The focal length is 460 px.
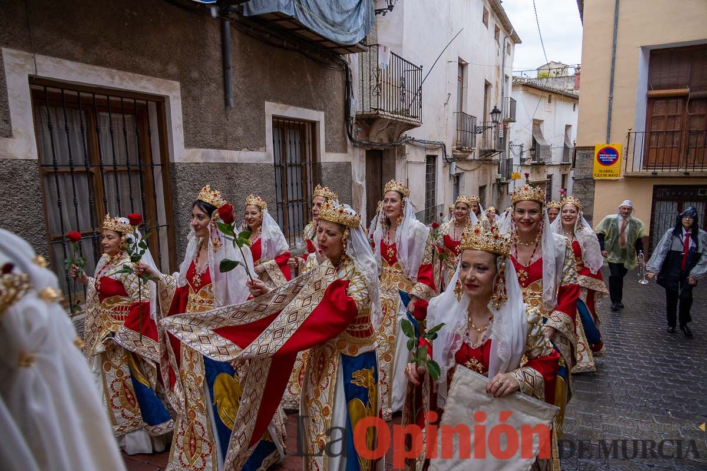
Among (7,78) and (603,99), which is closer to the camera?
(7,78)

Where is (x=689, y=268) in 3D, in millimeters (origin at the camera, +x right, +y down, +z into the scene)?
(4956, 483, 6801)

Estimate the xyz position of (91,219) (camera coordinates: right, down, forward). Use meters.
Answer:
(-2.82, -0.17, 4.96)

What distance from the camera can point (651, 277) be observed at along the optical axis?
23.0ft

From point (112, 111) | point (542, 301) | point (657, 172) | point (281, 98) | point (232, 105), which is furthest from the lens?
point (657, 172)

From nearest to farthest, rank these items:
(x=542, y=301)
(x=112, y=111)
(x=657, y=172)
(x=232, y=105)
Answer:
(x=542, y=301)
(x=112, y=111)
(x=232, y=105)
(x=657, y=172)

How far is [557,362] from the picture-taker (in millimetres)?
2643

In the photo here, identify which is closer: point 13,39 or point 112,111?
point 13,39

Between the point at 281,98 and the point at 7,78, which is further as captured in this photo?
the point at 281,98

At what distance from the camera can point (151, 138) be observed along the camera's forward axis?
5.63 metres

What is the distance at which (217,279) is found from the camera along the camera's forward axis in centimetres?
393

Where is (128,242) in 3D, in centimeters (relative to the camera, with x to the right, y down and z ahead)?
(-198, 6, 404)

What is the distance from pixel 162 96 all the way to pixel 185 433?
3932 millimetres

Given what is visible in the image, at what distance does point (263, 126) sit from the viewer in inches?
285

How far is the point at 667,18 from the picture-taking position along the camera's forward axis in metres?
12.2

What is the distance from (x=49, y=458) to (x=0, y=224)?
3770 mm

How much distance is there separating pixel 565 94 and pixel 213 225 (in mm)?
31524

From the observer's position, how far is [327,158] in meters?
9.05

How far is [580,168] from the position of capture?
13.6 metres

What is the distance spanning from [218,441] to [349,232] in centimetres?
190

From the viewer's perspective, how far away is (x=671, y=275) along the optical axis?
6.97m

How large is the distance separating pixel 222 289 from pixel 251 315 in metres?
0.83

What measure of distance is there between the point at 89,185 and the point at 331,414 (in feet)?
12.1
